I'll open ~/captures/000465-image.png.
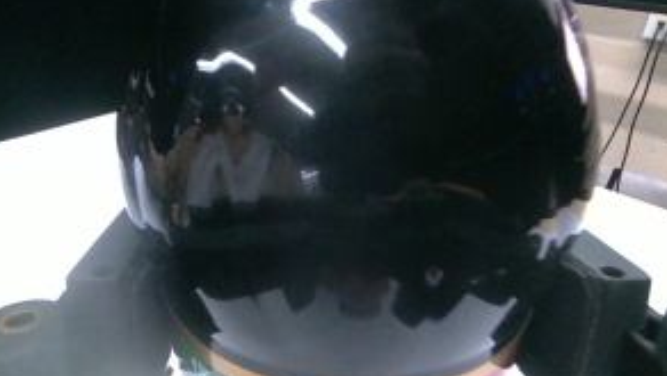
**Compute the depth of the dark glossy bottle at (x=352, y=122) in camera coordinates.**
1.9 in

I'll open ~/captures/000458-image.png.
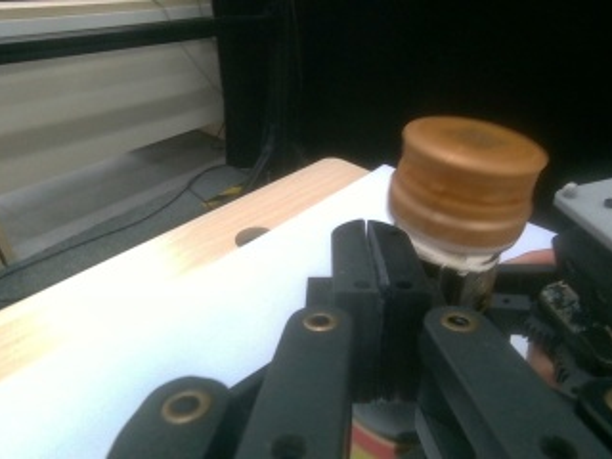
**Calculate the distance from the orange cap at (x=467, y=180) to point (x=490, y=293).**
1.8 in

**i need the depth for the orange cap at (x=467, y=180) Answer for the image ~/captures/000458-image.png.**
4.1 in

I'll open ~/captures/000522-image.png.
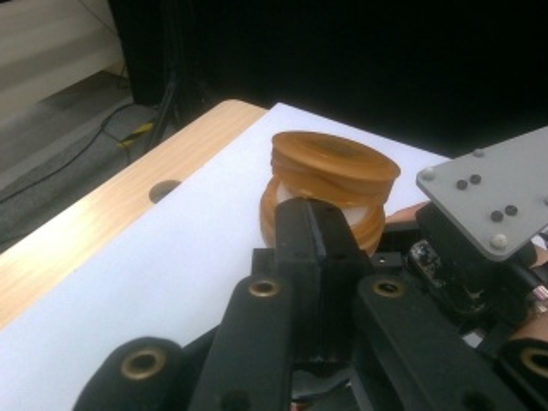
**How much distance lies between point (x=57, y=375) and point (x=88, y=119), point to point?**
66.1 in

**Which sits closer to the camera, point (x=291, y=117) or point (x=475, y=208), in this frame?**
Point (x=475, y=208)

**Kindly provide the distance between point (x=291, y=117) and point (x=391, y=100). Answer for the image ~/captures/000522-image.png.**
17.4 in

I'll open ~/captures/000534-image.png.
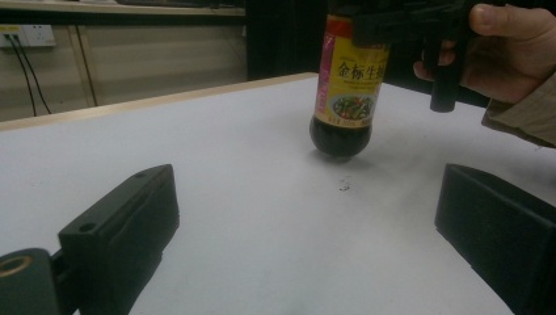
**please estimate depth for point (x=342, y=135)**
11.4 in

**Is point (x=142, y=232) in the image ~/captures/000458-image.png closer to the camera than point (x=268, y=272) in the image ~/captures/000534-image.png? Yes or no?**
No

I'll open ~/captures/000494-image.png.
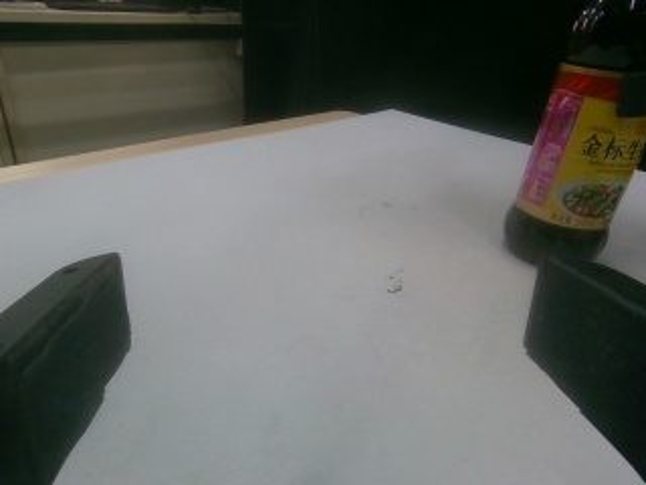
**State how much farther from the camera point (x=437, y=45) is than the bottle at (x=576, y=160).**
29.1 in

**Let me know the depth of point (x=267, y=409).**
7.5 in

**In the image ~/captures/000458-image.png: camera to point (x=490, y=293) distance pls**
5.1 in

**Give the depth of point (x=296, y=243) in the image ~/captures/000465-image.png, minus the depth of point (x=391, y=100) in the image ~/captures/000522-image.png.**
-34.2 in

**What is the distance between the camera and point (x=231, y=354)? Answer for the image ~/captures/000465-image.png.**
2.6 in

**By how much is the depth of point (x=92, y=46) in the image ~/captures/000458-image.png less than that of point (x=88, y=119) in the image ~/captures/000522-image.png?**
31.4 in

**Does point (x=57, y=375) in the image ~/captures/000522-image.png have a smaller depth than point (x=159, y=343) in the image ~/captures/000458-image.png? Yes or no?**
Yes

